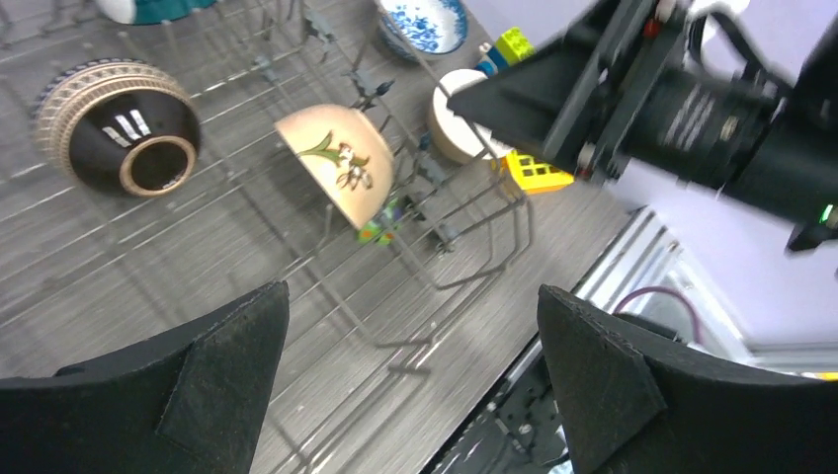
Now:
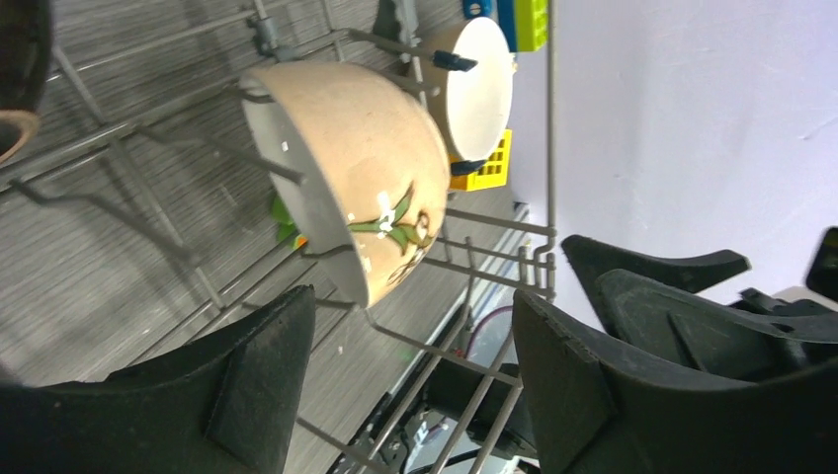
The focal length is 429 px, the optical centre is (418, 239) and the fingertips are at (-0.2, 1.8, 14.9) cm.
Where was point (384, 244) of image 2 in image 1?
[320, 160]
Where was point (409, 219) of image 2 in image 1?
[334, 147]
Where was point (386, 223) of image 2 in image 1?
[318, 150]
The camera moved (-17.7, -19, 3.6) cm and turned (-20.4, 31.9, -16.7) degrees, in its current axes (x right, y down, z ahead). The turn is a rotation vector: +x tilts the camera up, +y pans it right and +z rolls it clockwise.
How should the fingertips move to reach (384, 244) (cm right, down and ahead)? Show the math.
Match in image 1: (320, 160)
Lens distortion: small
Without the rotation = (320, 160) rotated by (20.4, -31.9, 16.7) degrees = (16, -184)
Shift in y = -184 - 244 = -428 px
Pixels from centre = -184 - 239 = -423 px
Depth = (focal length * move down - pixels from centre * move ahead) / shift = (429 * (-19) - (-423) * 3.6) / (-428) = (-8151 - (-1522.8)) / (-428) = -6628.2 / (-428) = 15.5 cm
Right of the camera = (x - centre x) * depth / focal length = (384 - 418) * 15.5 / 429 = -1.2 cm
Down from the camera = (y - centre y) * depth / focal length = (244 - 239) * 15.5 / 429 = 0.2 cm
Offset = (right, down, depth) - fingertips = (-1.2, 0.2, 15.5) - (-0.2, 1.8, 14.9) = (-1.0, -1.6, 0.6) cm
If I closed now, would that point be between the fingertips? no
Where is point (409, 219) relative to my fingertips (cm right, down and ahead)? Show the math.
Match in image 1: (334, 147)
Lens distortion: small
Without the rotation = (334, 147) rotated by (20.4, -31.9, 16.7) degrees = (48, -191)
Shift in y = -191 - 219 = -410 px
Pixels from centre = -191 - 239 = -430 px
Depth = (focal length * move down - pixels from centre * move ahead) / shift = (429 * (-19) - (-430) * 3.6) / (-410) = (-8151 - (-1548)) / (-410) = -6603 / (-410) = 16.1 cm
Right of the camera = (x - centre x) * depth / focal length = (409 - 418) * 16.1 / 429 = -0.3 cm
Down from the camera = (y - centre y) * depth / focal length = (219 - 239) * 16.1 / 429 = -0.8 cm
Offset = (right, down, depth) - fingertips = (-0.3, -0.8, 16.1) - (-0.2, 1.8, 14.9) = (-0.1, -2.6, 1.2) cm
If I closed now, would that point be between the fingertips? no
